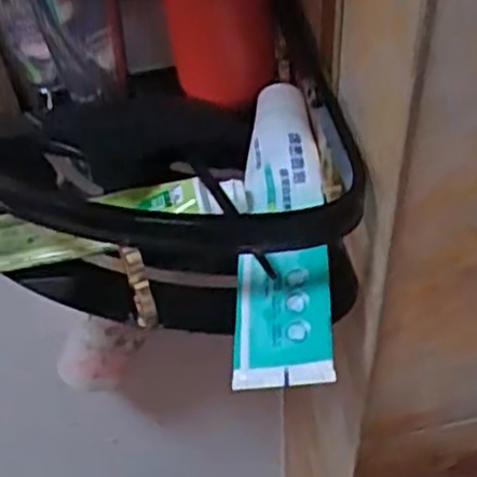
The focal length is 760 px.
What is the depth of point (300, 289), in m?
0.352
